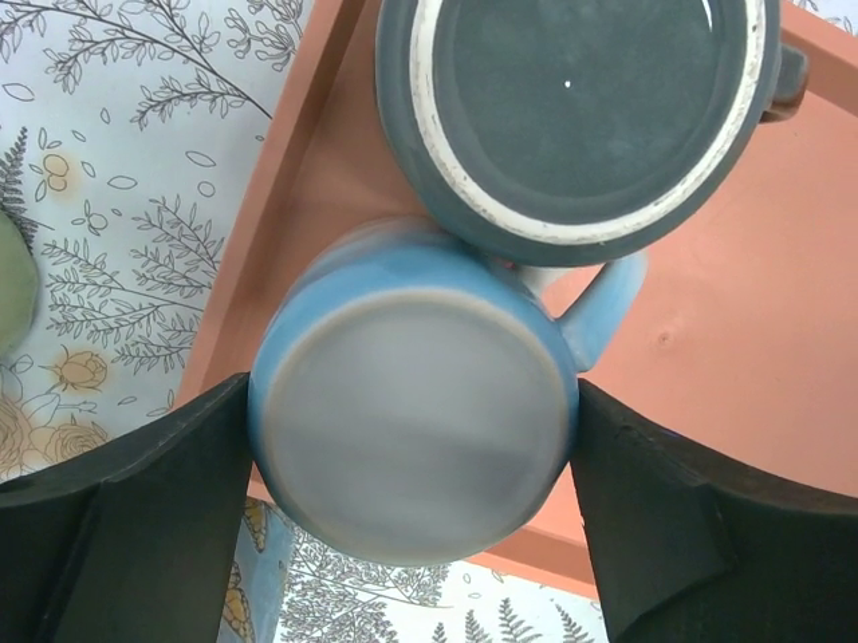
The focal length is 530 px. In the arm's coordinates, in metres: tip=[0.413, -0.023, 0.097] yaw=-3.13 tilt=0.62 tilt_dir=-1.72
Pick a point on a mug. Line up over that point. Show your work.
Mug: at (416, 371)
Where the gripper would land: (413, 389)
Gap right in the image ≈ -0.002 m
Gap up in the image ≈ 0.017 m
Image right, in the arm's axes = (cos(yaw), sin(yaw)) = (cos(-3.13), sin(-3.13)) = (-1.000, -0.012)
Image up, in the arm's axes = (-sin(yaw), cos(yaw)) = (0.012, -1.000)
Move = gap right · image right + gap up · image up = -0.002 · (-1.000, -0.012) + 0.017 · (0.012, -1.000) = (0.002, -0.017) m
New position = tip + move = (0.413, -0.023) + (0.002, -0.017) = (0.415, -0.040) m
Length of the move = √(0.002² + (-0.017)²) = 0.017 m
Lined up before the move (within 0.02 m)? 0.017 < 0.02, so yes
